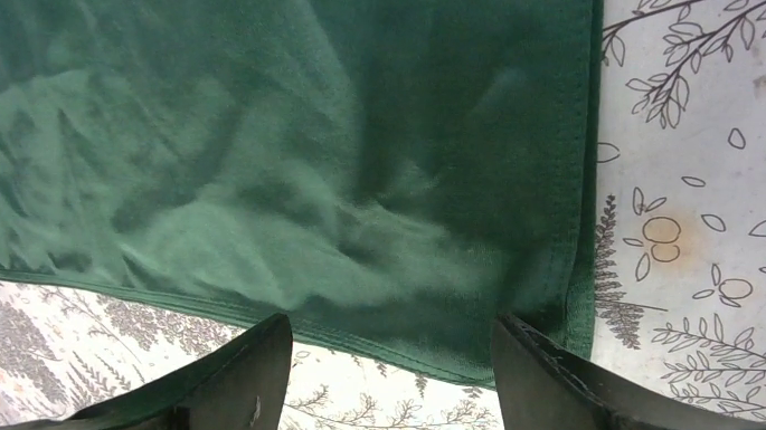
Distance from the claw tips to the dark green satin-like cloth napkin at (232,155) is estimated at 9 centimetres.
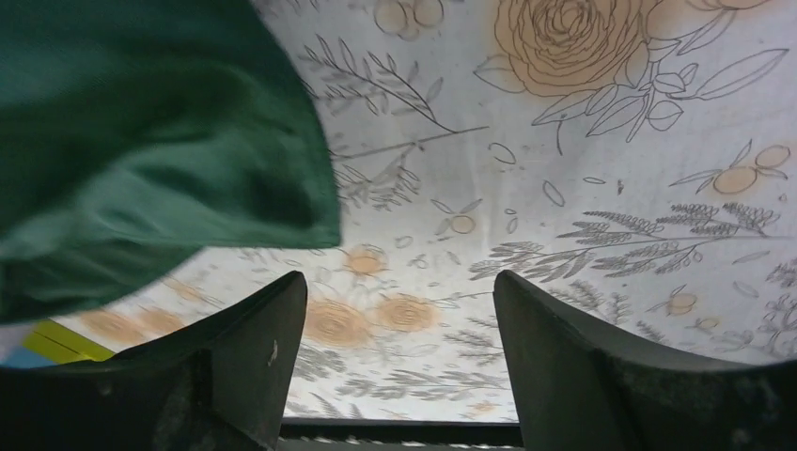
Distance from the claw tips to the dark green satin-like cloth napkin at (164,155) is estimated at 10 centimetres.
